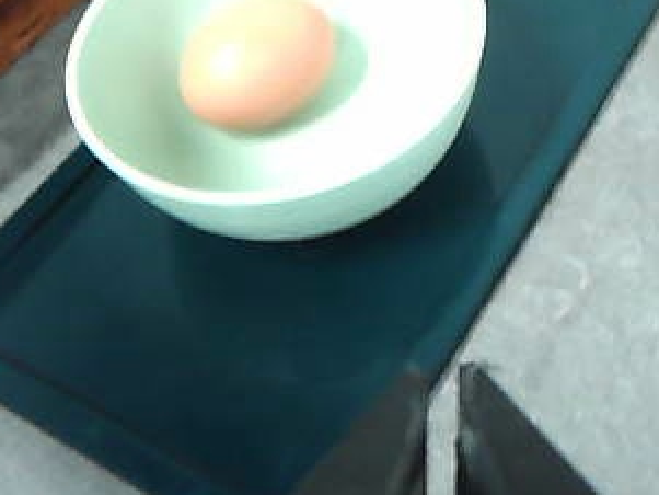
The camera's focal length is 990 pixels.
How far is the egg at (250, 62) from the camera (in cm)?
35.4
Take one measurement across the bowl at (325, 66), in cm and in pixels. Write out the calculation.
Actual span ≈ 12.8 cm
Edges: (66, 66), (478, 66)
Apparent span = 478 - 66 = 412 px
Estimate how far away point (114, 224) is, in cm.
34.8
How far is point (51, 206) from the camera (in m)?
0.35
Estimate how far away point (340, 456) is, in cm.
9.9
